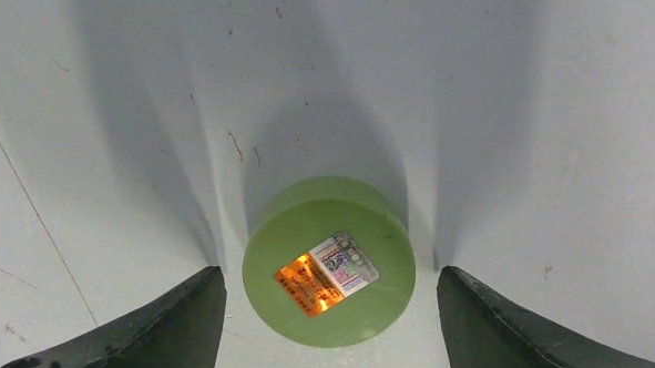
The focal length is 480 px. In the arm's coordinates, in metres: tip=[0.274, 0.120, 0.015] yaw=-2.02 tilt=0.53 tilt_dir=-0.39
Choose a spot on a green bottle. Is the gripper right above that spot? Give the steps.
Green bottle: at (327, 269)
Going straight down, the gripper lands at: (331, 277)
Error right in the image ≈ 0.000 m
Error up in the image ≈ 0.010 m
Image right, in the arm's axes = (cos(yaw), sin(yaw)) = (cos(-2.02), sin(-2.02)) = (-0.434, -0.901)
Image up, in the arm's axes = (-sin(yaw), cos(yaw)) = (0.901, -0.434)
Move = error right × image right + error up × image up = 0.000 × (-0.434, -0.901) + 0.010 × (0.901, -0.434) = (0.009, -0.004) m
New position = tip + move = (0.274, 0.120) + (0.009, -0.004) = (0.283, 0.116) m
Distance to move = √(0.009² + (-0.004)²) = 0.010 m
Lined up (within 0.02 m)? 0.010 < 0.02, so yes
